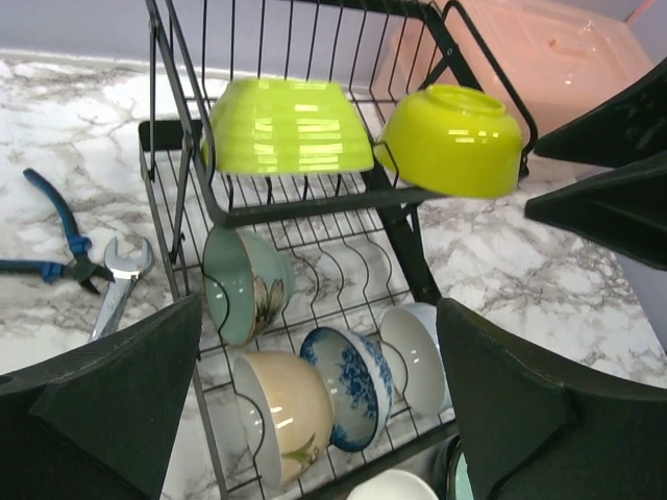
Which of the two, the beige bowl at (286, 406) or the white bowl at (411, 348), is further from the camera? the white bowl
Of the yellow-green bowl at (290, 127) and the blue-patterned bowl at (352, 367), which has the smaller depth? the yellow-green bowl
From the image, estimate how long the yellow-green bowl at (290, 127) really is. roughly 8.6 centimetres
